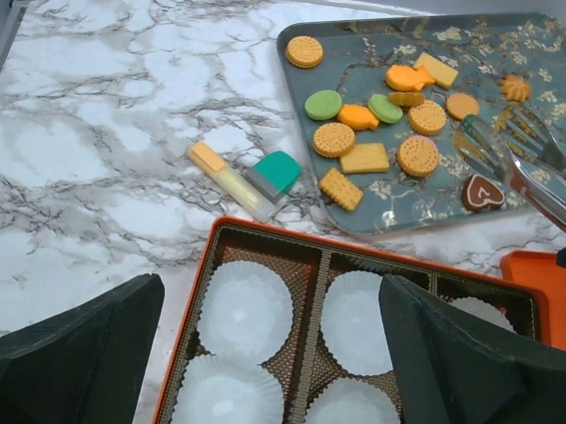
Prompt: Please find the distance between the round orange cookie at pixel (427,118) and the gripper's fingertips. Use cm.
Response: Roughly 40.6 cm.

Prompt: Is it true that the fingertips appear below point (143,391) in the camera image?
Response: No.

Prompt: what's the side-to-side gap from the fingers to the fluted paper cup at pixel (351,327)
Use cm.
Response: 6.9 cm right, approximately.

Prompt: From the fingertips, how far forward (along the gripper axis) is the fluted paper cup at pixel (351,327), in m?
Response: 0.093 m more.

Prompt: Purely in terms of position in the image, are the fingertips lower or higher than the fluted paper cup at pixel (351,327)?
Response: The fingertips are higher in the image.

